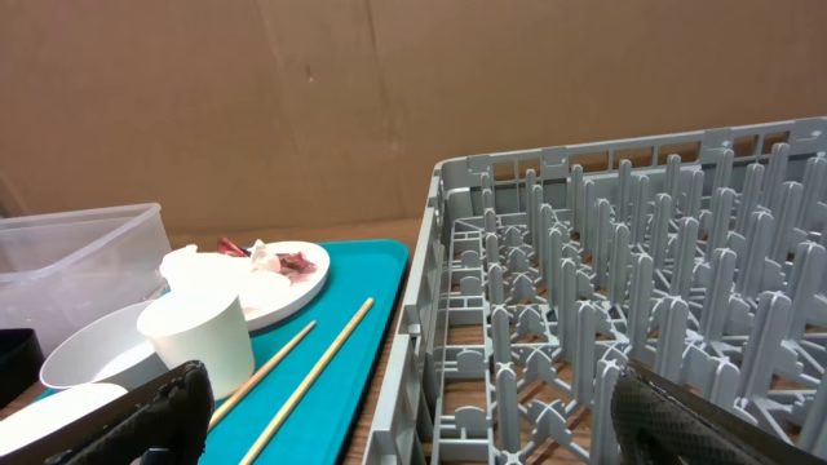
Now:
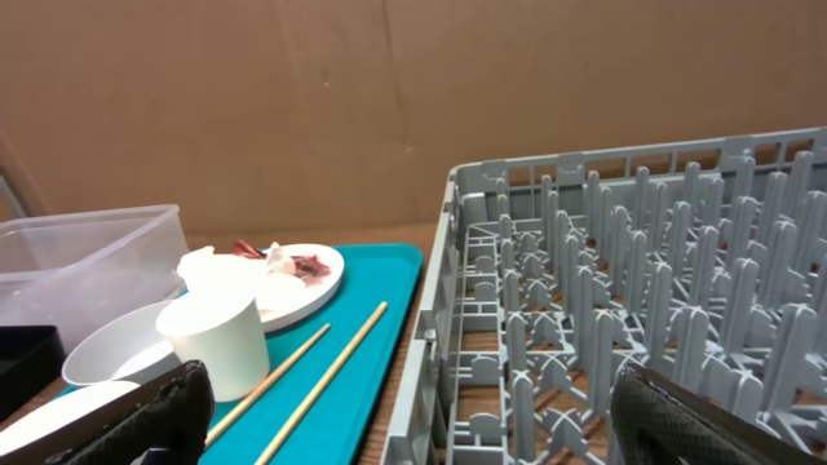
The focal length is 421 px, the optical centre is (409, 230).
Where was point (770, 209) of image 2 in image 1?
[748, 200]
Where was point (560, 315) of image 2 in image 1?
[544, 308]
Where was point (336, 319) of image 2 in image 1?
[322, 316]
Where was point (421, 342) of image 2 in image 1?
[405, 337]
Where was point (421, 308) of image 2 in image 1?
[405, 303]
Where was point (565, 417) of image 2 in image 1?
[549, 408]
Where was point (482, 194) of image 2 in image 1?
[467, 189]
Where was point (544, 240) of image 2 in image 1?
[529, 234]
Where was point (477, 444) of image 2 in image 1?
[463, 438]
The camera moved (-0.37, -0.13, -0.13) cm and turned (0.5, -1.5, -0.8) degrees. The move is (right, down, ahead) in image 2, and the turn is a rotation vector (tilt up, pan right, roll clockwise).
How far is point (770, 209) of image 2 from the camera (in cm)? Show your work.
In image 1: (748, 200)
Lens distortion: small
With the camera's turn undone = (748, 200) rotated by (-0.5, 1.5, 0.8) degrees = (767, 208)
Disparity in x = 767 − 770 = -3 px, too small to triangulate
Depth by eye ≈ 42.4 cm
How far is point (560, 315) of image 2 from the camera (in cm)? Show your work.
In image 1: (544, 308)
Lens distortion: small
With the camera's turn undone = (544, 308) rotated by (-0.5, 1.5, 0.8) degrees = (555, 314)
Disparity in x = 555 − 560 = -5 px, too small to triangulate
Depth by eye ≈ 37.8 cm
